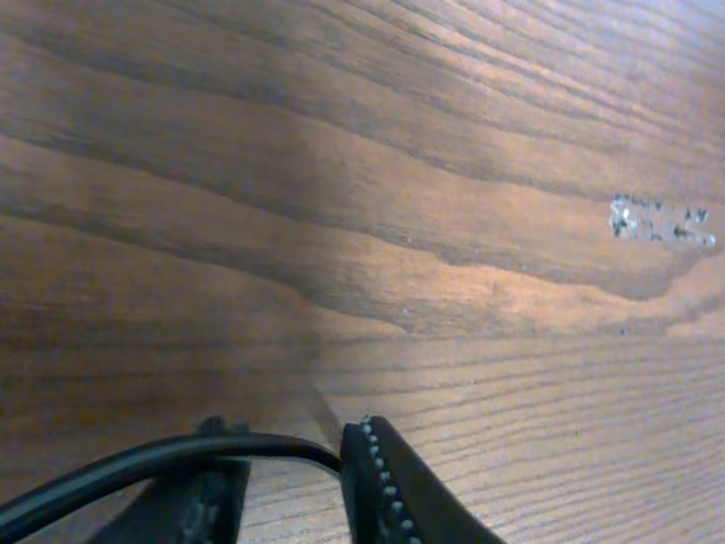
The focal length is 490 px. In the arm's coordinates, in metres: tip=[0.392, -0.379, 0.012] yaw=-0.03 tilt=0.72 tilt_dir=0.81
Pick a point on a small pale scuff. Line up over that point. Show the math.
Small pale scuff: at (644, 219)
Where the gripper would land: (276, 438)
Error right in the image ≈ 0.161 m
Error up in the image ≈ 0.061 m
Image right, in the arm's axes = (cos(yaw), sin(yaw)) = (cos(-0.03), sin(-0.03)) = (1.000, -0.030)
Image up, in the arm's axes = (-sin(yaw), cos(yaw)) = (0.030, 1.000)
Move = error right × image right + error up × image up = 0.161 × (1.000, -0.030) + 0.061 × (0.030, 1.000) = (0.163, 0.056) m
New position = tip + move = (0.392, -0.379) + (0.163, 0.056) = (0.555, -0.323) m
Length of the move = √(0.163² + 0.056²) = 0.172 m
Lined up to begin with (within 0.02 m)? 0.172 ≥ 0.02, so no
